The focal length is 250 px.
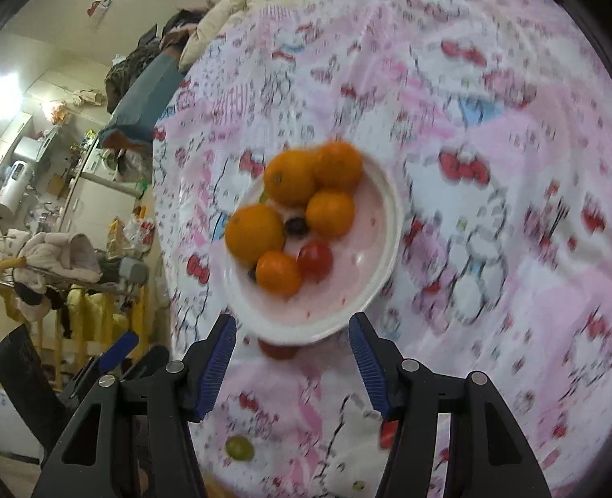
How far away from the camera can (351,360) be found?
18.3 centimetres

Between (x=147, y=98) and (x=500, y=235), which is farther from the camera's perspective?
(x=147, y=98)

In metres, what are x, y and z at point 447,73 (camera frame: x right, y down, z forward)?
(0.151, -0.183, 0.176)

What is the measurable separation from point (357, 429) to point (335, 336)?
0.276 feet

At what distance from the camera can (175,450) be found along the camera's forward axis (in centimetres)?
3.8

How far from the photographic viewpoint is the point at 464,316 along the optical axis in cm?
13.9

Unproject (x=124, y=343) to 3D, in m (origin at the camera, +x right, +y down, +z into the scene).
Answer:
(-0.186, 0.096, 0.190)

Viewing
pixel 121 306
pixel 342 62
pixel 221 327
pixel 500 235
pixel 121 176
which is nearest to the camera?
pixel 221 327

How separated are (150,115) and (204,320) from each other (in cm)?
47.6

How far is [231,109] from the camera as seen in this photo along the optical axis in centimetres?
37.9

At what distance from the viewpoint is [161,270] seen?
1.468 metres

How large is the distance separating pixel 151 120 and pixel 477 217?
60.3 cm

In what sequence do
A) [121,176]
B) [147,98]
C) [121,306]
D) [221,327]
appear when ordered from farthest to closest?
[121,306]
[121,176]
[147,98]
[221,327]

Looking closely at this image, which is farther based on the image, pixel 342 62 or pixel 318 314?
pixel 342 62

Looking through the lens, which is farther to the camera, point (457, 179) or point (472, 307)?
point (457, 179)

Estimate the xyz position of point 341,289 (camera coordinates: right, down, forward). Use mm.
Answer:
(30, 34, 206)

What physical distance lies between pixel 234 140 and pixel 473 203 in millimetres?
339

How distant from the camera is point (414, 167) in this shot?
0.603ft

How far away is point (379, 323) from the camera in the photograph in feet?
0.578

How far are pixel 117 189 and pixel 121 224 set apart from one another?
0.677m

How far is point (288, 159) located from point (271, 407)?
240mm

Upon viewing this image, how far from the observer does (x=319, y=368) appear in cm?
19.9

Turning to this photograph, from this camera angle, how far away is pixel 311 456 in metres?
0.163
